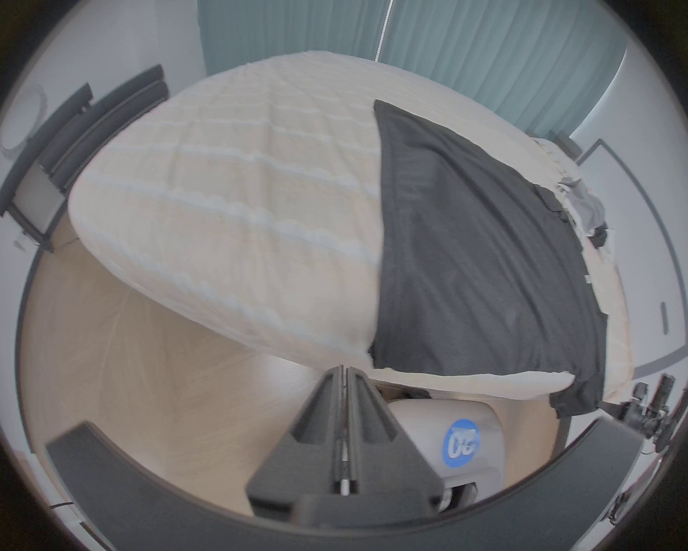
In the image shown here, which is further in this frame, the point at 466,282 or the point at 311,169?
the point at 311,169

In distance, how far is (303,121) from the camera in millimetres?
221

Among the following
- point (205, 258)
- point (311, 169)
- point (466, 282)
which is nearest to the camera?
point (205, 258)

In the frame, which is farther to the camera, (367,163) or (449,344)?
(367,163)

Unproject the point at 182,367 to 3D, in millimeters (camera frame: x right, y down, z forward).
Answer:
(-480, 272, 411)

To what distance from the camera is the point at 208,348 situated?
0.452 meters

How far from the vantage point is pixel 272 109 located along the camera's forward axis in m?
0.227

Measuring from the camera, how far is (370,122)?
9.64 inches

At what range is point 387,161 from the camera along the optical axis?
0.655 ft

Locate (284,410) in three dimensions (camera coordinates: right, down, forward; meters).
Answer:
(-0.162, 0.375, 0.435)

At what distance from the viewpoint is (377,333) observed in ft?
0.438

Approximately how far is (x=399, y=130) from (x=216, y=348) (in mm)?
667

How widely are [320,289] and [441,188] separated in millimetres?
187

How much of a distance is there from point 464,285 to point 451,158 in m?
0.206

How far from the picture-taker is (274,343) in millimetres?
155

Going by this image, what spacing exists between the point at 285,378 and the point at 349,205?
495 mm

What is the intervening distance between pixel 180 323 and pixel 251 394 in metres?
0.314

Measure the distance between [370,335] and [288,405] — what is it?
0.470 metres

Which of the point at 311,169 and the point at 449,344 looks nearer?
the point at 449,344

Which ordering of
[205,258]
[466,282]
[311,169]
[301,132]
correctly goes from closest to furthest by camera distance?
[205,258]
[466,282]
[311,169]
[301,132]

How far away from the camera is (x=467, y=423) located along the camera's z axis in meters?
0.254

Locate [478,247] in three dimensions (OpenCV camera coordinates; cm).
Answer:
(14.4, -3.0, 17.0)

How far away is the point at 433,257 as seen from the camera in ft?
0.510
